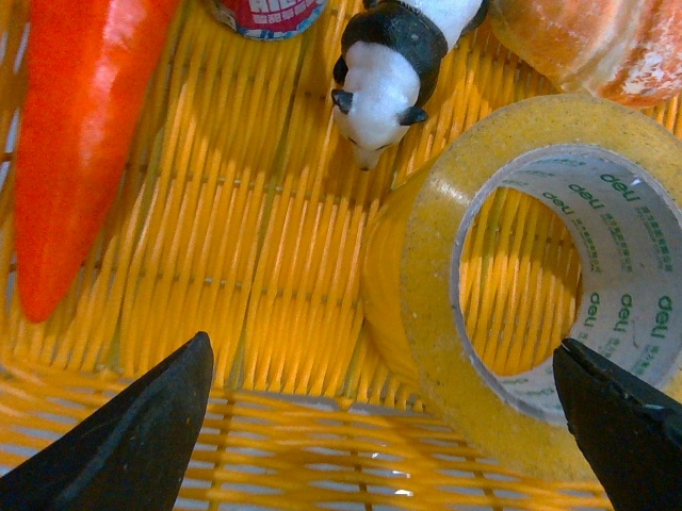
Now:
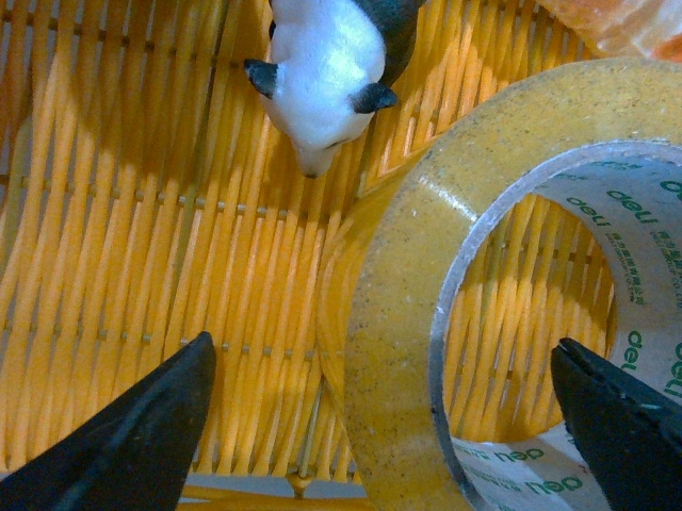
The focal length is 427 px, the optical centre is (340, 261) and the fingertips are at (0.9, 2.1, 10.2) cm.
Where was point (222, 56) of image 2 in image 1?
[300, 88]
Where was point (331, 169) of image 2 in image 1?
[373, 168]
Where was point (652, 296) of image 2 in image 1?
[605, 264]
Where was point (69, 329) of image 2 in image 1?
[184, 276]
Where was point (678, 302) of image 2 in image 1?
[622, 266]
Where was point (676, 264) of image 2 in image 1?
[618, 237]
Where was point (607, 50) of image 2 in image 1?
[569, 88]
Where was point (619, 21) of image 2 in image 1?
[574, 71]
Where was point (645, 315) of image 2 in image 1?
[601, 279]
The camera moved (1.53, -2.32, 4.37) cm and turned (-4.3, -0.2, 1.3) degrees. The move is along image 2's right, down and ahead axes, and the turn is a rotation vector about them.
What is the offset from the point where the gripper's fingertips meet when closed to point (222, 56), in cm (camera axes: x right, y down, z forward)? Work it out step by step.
Match in image 1: (300, 88)
Lens distortion: small
Corrected for the turn = (300, 88) rotated by (4.3, 0.2, -1.3) degrees = (296, 51)
Disparity in x = 296 - 222 = 74 px
Pixels from centre = 296 - 340 = -44 px
Depth = (focal length * move right - pixels from centre * move ahead) / disparity = (427 * 1.53 - (-44) * 4.37) / 74 = (653.31 - (-192.28)) / 74 = 845.59 / 74 = 11.4 cm
Right of the camera = (x - centre x) * depth / focal length = (222 - 340) * 11.4 / 427 = -3.2 cm
Down from the camera = (y - centre y) * depth / focal length = (56 - 261) * 11.4 / 427 = -5.5 cm
From the fingertips = (right, down, depth) - fingertips = (-3.2, -5.5, 11.4) - (0.9, 2.1, 10.2) = (-4.1, -7.6, 1.2) cm
Would closing now pinch that exact spot? no
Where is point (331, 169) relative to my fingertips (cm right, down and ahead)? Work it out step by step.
Match in image 1: (373, 168)
Lens distortion: small
Corrected for the turn = (373, 168) rotated by (4.3, 0.2, -1.3) degrees = (373, 133)
Disparity in x = 373 - 331 = 42 px
Pixels from centre = 373 - 340 = 33 px
Depth = (focal length * move right - pixels from centre * move ahead) / disparity = (427 * 1.53 - 33 * 4.37) / 42 = (653.31 - 144.21) / 42 = 509.1 / 42 = 12.1 cm
Right of the camera = (x - centre x) * depth / focal length = (331 - 340) * 12.1 / 427 = -0.3 cm
Down from the camera = (y - centre y) * depth / focal length = (169 - 261) * 12.1 / 427 = -2.6 cm
From the fingertips = (right, down, depth) - fingertips = (-0.3, -2.6, 12.1) - (0.9, 2.1, 10.2) = (-1.2, -4.7, 1.9) cm
Would closing now pinch that exact spot? no
